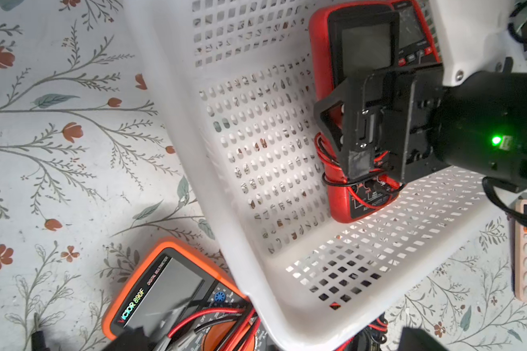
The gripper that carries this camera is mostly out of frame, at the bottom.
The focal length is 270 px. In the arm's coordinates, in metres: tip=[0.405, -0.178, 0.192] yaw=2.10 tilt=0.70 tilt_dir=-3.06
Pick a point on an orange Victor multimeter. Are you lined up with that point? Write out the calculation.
Orange Victor multimeter: pixel (177, 284)
Going straight down, the gripper lands at: (213, 281)
Offset right in the image ≈ -0.028 m
Offset up in the image ≈ -0.001 m
Image right, in the arm's axes = (cos(yaw), sin(yaw)) = (cos(2.10), sin(2.10)) = (-0.505, 0.863)
Image up, in the arm's axes = (-sin(yaw), cos(yaw)) = (-0.863, -0.505)
Move = offset right * image right + offset up * image up = -0.028 * (-0.505, 0.863) + (-0.001) * (-0.863, -0.505) = (0.015, -0.024) m
Target = tip + move = (0.405, -0.178) + (0.015, -0.024) = (0.420, -0.202) m
Distance to move = sqrt(0.015^2 + (-0.024)^2) = 0.028 m
Lined up (within 0.02 m)? 0.028 >= 0.02, so no
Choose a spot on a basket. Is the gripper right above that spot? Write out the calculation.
Basket: pixel (219, 8)
Going straight down, the gripper lands at: (213, 281)
Offset right in the image ≈ -0.006 m (measured parallel to the ground, though from here the point appears right of the landing spot)
Offset up in the image ≈ 0.195 m
Image right, in the arm's axes = (cos(yaw), sin(yaw)) = (cos(2.10), sin(2.10)) = (-0.505, 0.863)
Image up, in the arm's axes = (-sin(yaw), cos(yaw)) = (-0.863, -0.505)
Move = offset right * image right + offset up * image up = -0.006 * (-0.505, 0.863) + 0.195 * (-0.863, -0.505) = (-0.165, -0.104) m
Target = tip + move = (0.405, -0.178) + (-0.165, -0.104) = (0.240, -0.282) m
Distance to move = sqrt((-0.165)^2 + (-0.104)^2) = 0.195 m
Lined up (within 0.02 m)? 0.195 >= 0.02, so no
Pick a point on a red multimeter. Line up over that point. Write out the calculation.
Red multimeter: pixel (364, 35)
Going straight down, the gripper lands at: (213, 281)
Offset right in the image ≈ 0.099 m
Offset up in the image ≈ 0.176 m
Image right, in the arm's axes = (cos(yaw), sin(yaw)) = (cos(2.10), sin(2.10)) = (-0.505, 0.863)
Image up, in the arm's axes = (-sin(yaw), cos(yaw)) = (-0.863, -0.505)
Move = offset right * image right + offset up * image up = 0.099 * (-0.505, 0.863) + 0.176 * (-0.863, -0.505) = (-0.202, -0.003) m
Target = tip + move = (0.405, -0.178) + (-0.202, -0.003) = (0.203, -0.181) m
Distance to move = sqrt((-0.202)^2 + (-0.003)^2) = 0.202 m
Lined up already (within 0.02 m)? 0.202 >= 0.02, so no
